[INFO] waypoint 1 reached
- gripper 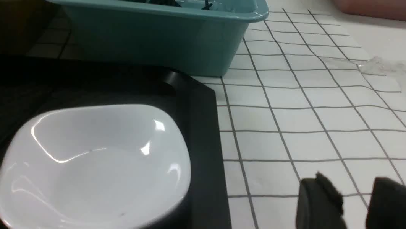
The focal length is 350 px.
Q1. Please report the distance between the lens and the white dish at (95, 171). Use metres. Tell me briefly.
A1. 0.278m or so.

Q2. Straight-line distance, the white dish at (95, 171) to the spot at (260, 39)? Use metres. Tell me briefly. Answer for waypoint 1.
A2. Straight line: 0.322m.

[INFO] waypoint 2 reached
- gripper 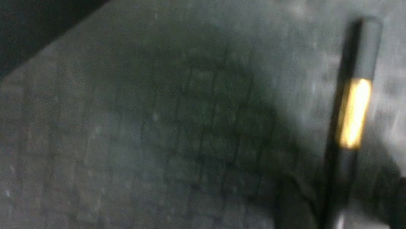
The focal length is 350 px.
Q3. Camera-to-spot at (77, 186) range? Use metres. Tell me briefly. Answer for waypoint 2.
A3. It's roughly 0.127m from the lens.

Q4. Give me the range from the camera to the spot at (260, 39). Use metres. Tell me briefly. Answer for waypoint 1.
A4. It's roughly 0.505m from the lens.

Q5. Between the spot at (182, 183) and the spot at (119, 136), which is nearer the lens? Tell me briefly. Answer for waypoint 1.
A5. The spot at (182, 183) is closer.

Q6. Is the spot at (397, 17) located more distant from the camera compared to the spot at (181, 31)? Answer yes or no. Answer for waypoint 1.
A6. yes

